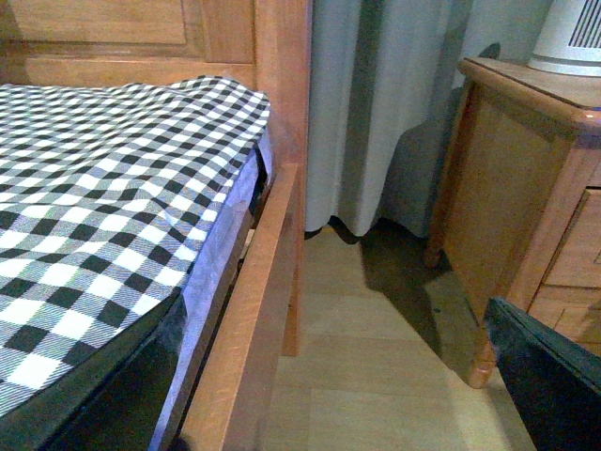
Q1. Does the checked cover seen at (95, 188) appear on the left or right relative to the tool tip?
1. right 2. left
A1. 2

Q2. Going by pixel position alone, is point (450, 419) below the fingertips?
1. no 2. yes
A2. 2

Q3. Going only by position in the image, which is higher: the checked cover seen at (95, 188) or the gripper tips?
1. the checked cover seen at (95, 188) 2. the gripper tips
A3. 1

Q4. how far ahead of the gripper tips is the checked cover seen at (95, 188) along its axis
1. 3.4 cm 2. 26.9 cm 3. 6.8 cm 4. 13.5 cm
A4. 4

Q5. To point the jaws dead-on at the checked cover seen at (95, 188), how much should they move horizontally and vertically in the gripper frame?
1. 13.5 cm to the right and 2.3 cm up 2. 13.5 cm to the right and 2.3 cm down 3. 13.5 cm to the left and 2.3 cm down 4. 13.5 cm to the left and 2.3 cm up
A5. 3

